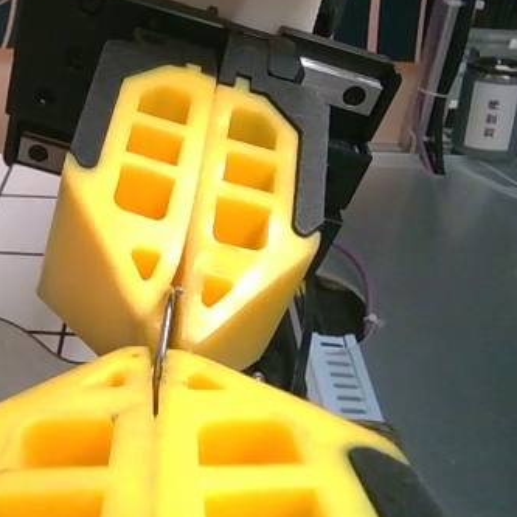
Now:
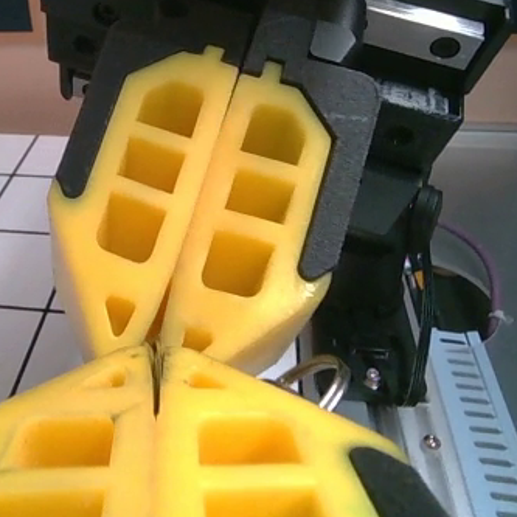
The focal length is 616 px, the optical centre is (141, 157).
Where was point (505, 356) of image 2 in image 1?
[377, 356]
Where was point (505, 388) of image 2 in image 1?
[376, 386]
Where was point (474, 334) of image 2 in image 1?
[351, 337]
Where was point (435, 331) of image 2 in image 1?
[316, 335]
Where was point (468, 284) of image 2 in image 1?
[346, 292]
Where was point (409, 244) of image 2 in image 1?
hidden
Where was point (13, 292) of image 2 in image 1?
out of view
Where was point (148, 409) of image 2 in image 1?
on the gripper
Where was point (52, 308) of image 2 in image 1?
out of view
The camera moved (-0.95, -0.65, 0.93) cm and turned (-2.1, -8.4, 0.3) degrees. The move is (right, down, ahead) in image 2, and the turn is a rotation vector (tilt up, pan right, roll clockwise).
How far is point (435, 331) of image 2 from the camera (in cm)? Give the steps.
In image 1: (316, 335)
Lens distortion: small
With the camera's turn undone = (316, 335) rotated by (2.1, 8.4, -0.3) degrees = (417, 319)
Shift in x = 417 − 435 = -18 px
Pixels from centre = 417 − 141 = 276 px
Depth = (focal length × move right − pixels from centre × move ahead) ÷ shift = (616 × (-0.95) − 276 × 0.93) ÷ (-18) = (-585.2 − 256.68) ÷ (-18) = -841.88 ÷ (-18) = 46.8 cm
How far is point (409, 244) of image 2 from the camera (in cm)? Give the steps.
In image 1: hidden, so can't triangulate
Estimated depth ≈ 40.9 cm
